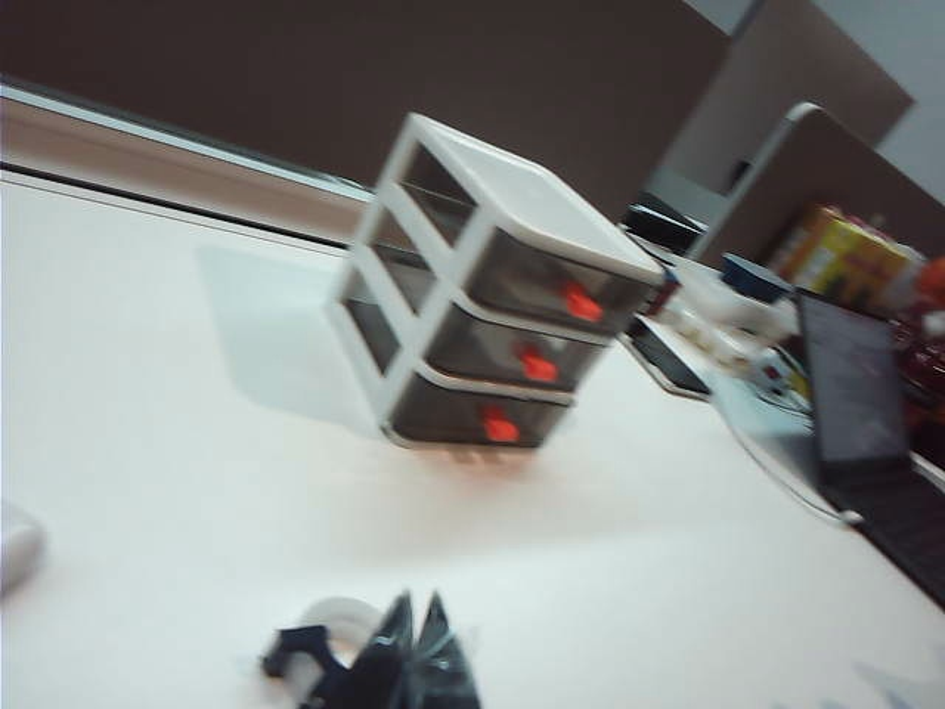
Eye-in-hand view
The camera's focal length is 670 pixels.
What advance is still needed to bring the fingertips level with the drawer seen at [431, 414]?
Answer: 28.0 cm
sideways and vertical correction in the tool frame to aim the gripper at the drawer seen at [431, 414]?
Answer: 2.6 cm to the left; 15.3 cm down
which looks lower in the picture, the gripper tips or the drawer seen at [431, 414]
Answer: the gripper tips
